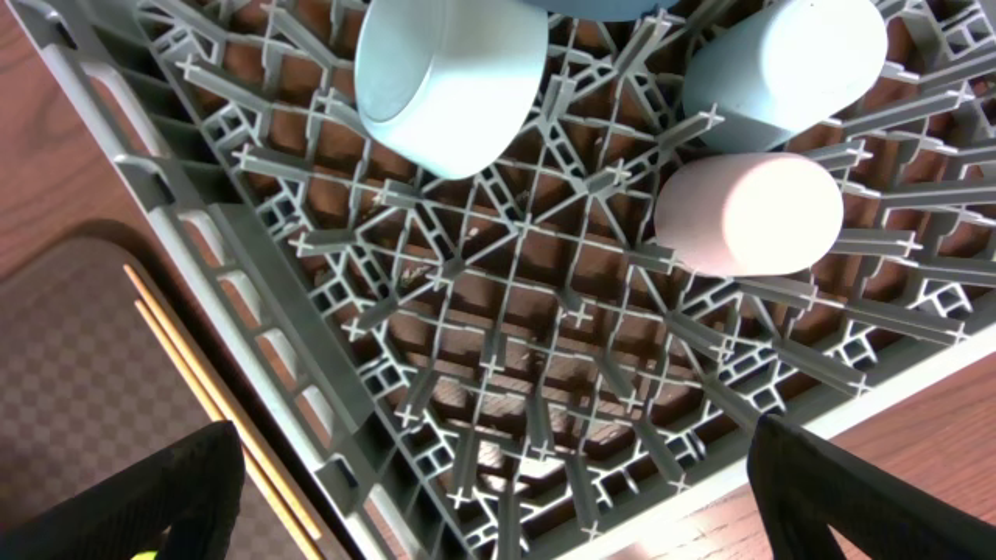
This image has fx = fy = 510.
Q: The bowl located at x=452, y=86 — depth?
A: Approx. 23 cm
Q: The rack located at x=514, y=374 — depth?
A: Approx. 36 cm
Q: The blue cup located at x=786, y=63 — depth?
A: Approx. 23 cm
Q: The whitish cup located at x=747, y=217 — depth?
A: Approx. 24 cm
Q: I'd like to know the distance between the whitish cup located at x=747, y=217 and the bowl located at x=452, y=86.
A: Approx. 15 cm
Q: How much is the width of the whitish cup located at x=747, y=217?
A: Approx. 6 cm
